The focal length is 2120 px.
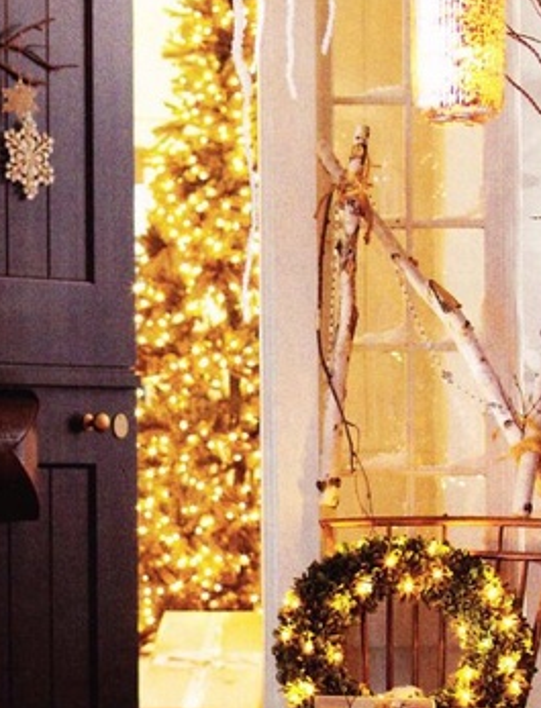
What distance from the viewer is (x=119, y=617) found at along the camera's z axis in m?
5.63

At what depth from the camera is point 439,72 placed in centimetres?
366

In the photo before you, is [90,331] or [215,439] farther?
[215,439]

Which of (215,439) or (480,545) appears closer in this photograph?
(480,545)

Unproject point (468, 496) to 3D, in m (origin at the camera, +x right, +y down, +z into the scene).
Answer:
(0.48, 0.35, 5.21)

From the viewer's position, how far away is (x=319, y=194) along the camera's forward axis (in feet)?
17.0

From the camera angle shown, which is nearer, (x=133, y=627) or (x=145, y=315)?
(x=133, y=627)

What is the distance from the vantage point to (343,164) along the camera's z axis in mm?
5204

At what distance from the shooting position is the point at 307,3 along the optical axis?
16.8 ft

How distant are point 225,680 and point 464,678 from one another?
307 cm

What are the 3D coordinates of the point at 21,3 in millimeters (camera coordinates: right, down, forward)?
(-651, -919, 5511)

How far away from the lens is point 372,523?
188 inches

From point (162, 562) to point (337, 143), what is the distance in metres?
3.56

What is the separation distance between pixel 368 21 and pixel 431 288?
712 millimetres

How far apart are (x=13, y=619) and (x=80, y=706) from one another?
309 millimetres

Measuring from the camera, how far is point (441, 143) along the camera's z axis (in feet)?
17.4

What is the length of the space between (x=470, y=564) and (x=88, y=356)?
4.56 feet

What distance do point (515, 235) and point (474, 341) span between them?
34cm

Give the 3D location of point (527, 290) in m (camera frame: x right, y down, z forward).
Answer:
(0.62, -0.15, 5.14)

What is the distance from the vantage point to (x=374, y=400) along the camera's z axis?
17.1 feet

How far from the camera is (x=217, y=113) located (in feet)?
28.1
